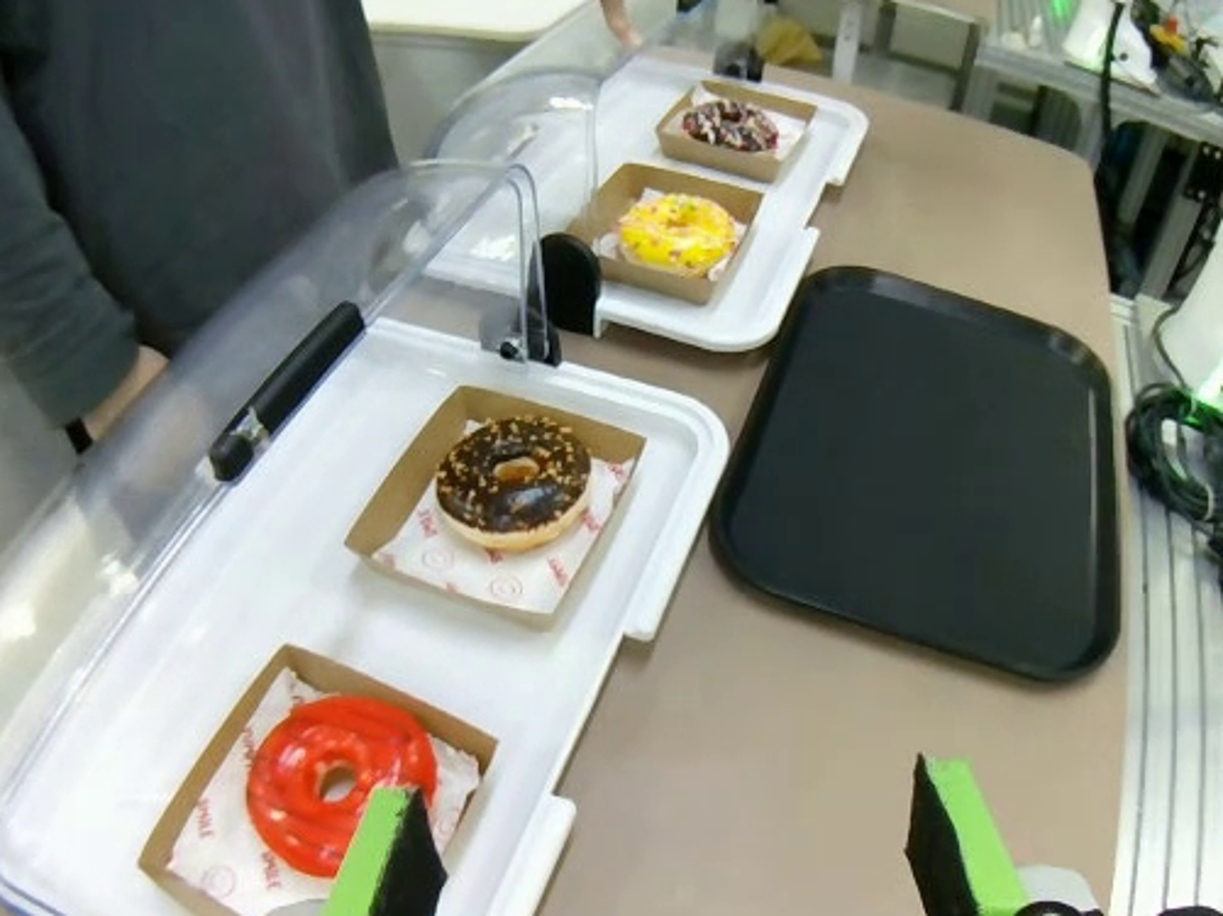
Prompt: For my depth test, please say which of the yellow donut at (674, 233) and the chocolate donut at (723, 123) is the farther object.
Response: The chocolate donut is the farther one.

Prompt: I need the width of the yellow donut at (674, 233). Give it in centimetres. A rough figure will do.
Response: Somewhere near 9 cm.

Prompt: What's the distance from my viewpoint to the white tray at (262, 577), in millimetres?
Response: I'd estimate 497 mm.

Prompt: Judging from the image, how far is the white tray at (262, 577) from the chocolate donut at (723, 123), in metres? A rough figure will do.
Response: Somewhere around 0.60 m.

